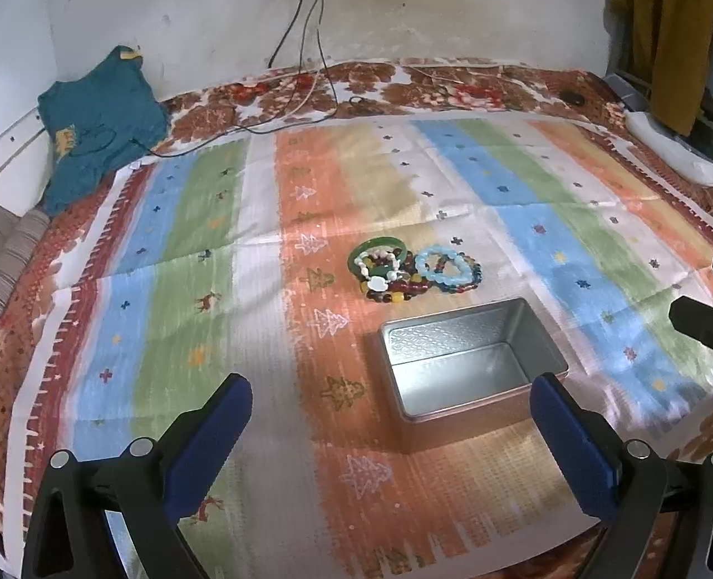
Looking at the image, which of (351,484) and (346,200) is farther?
(346,200)

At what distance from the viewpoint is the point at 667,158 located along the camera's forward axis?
0.661m

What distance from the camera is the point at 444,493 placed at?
0.746 ft

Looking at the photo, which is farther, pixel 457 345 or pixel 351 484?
pixel 457 345

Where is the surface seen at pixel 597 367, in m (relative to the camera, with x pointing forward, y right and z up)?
(0.290, 0.253, -0.086)

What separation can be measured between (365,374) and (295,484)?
124mm

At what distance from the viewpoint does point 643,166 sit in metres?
0.649

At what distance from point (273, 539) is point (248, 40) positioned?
1.178 meters

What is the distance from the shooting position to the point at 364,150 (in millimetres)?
630

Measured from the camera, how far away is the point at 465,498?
221 mm

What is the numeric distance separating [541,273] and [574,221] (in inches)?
6.59

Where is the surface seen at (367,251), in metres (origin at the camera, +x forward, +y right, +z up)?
(0.442, 0.014, 0.049)

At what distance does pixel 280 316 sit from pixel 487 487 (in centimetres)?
26.4

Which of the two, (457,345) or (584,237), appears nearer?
(457,345)

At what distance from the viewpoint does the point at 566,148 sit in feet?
2.225

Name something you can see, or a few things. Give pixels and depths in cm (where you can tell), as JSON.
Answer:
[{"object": "striped cloth", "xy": [579, 226], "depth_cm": 46.4}, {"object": "teal garment", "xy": [98, 127]}, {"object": "mustard garment", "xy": [674, 9]}, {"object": "green bangle", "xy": [377, 252]}, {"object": "pale blue beaded bracelet", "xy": [443, 261]}, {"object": "rectangular metal tin", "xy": [471, 360], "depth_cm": 31.8}]

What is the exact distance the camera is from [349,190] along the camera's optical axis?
1.760 feet

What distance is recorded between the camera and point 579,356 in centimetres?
30.3
